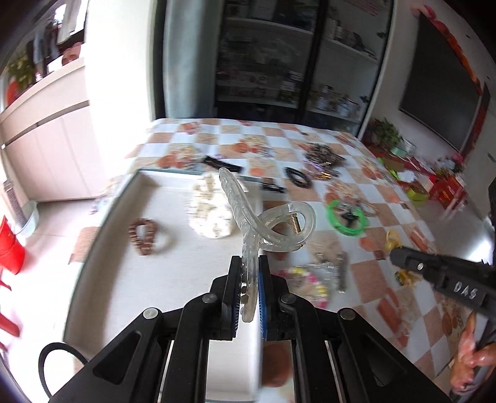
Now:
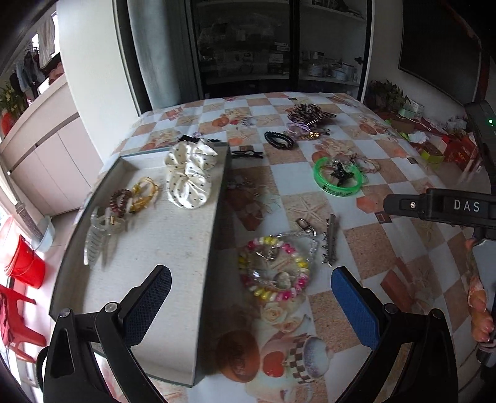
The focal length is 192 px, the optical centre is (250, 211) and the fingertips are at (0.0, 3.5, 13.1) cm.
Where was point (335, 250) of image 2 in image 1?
[345, 280]
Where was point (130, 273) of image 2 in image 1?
[164, 300]
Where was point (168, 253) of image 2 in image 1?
[205, 283]
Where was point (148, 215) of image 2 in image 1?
[176, 240]
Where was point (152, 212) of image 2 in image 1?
[179, 237]
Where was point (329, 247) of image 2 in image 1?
[341, 278]
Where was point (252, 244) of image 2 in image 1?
[283, 272]
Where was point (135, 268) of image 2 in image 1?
[171, 296]
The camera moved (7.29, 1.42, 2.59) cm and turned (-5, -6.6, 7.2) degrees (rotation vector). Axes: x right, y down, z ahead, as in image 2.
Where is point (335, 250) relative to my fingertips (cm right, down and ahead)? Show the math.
Match in image 1: (345, 280)
Lens distortion: too large to triangulate
Depth by eye ≈ 19.7 cm
Right of the camera ≈ 9.6 cm
Down from the camera ≈ 4.3 cm
Offset = (right, down, depth) - fingertips = (9.6, 4.3, 19.7) - (0.0, 3.5, 13.1) = (9.6, 0.8, 6.6) cm
Between the fingers? no
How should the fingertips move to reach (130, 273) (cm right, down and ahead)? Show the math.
Match in image 1: (164, 300)
Lens distortion: too large to triangulate
Depth by eye ≈ 17.9 cm
Right of the camera ≈ -13.7 cm
Down from the camera ≈ 7.0 cm
Offset = (right, down, depth) - fingertips = (-13.7, 7.0, 17.9) - (0.0, 3.5, 13.1) = (-13.7, 3.5, 4.8) cm
Between the fingers? no
